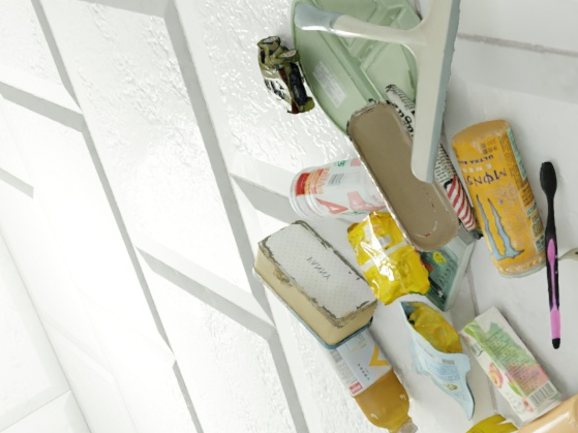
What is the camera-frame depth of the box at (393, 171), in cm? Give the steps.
Opposite edges: (366, 105), (444, 245)
True span across the line of sight ~ 15.6 cm
Span in the image = sqrt((444 - 366)**2 + (245 - 105)**2) = 160 px
Focal length ~ 950 px
Distance from the camera = focal length * true span / span in the image = 950 * 15.6 / 160 = 92.6 cm
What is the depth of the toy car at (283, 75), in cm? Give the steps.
Opposite edges: (270, 36), (295, 114)
True span across the line of sight ~ 9.4 cm
Span in the image = sqrt((295 - 270)**2 + (114 - 36)**2) = 82 px
Distance from the camera = focal length * true span / span in the image = 950 * 9.4 / 82 = 108.9 cm
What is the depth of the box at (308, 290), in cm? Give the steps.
Opposite edges: (270, 234), (362, 328)
True span across the line of sight ~ 17.4 cm
Span in the image = sqrt((362 - 270)**2 + (328 - 234)**2) = 132 px
Distance from the camera = focal length * true span / span in the image = 950 * 17.4 / 132 = 125.2 cm
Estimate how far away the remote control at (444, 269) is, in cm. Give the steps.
Opposite edges: (464, 228), (433, 303)
True span across the line of sight ~ 9.1 cm
Span in the image = sqrt((464 - 433)**2 + (303 - 228)**2) = 81 px
Distance from the camera = focal length * true span / span in the image = 950 * 9.1 / 81 = 106.7 cm
